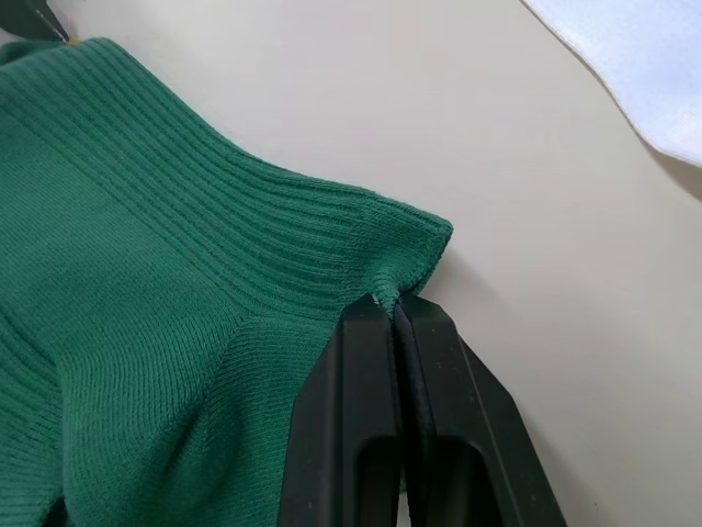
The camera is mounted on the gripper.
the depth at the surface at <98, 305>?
~97 millimetres.
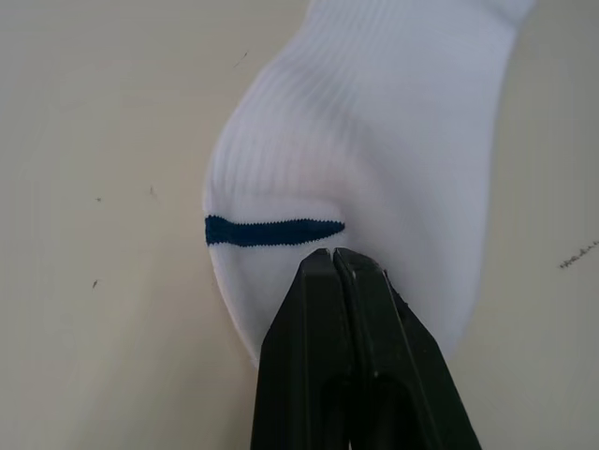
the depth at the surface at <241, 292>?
~93 millimetres.
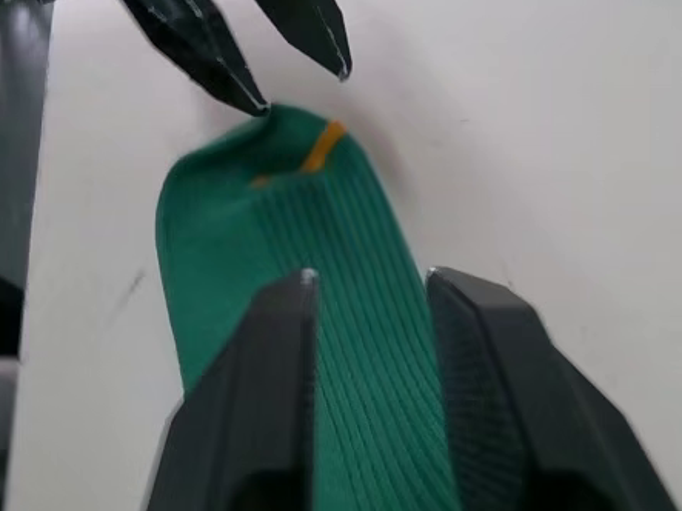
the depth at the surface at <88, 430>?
~186 millimetres.
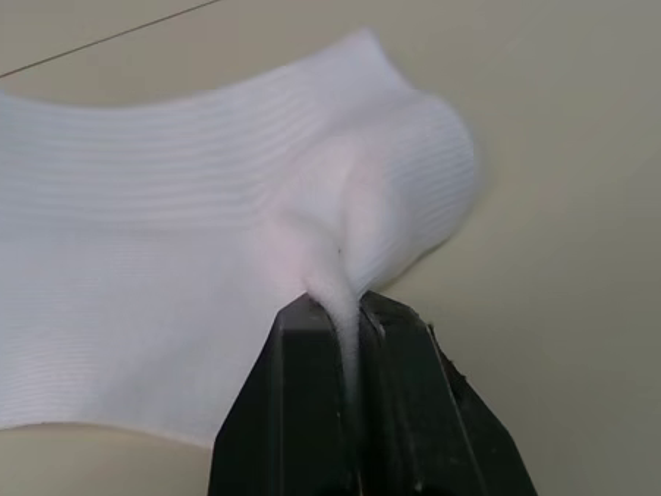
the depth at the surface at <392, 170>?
~106 millimetres.
